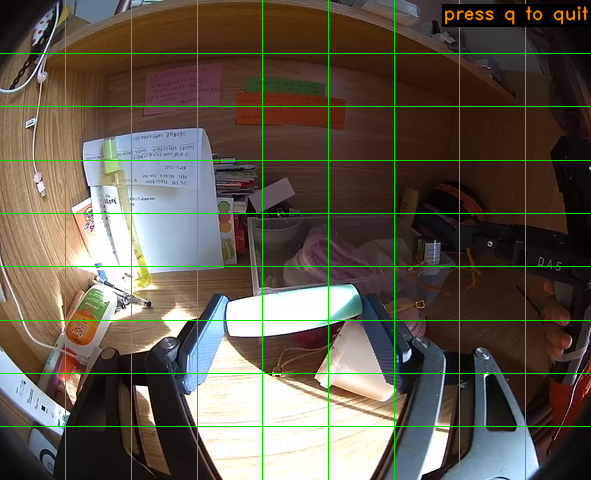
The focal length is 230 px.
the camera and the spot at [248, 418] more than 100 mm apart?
yes
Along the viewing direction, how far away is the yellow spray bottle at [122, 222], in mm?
231 mm
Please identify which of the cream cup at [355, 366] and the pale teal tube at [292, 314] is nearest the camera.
the pale teal tube
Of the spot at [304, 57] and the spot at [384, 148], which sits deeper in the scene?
the spot at [384, 148]
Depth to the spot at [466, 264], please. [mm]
370 mm
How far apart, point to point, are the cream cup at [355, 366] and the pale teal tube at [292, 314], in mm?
89 mm
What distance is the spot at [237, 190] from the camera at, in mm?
319 mm
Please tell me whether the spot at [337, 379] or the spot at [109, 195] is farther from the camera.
the spot at [109, 195]
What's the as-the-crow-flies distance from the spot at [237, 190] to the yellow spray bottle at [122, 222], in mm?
172 mm
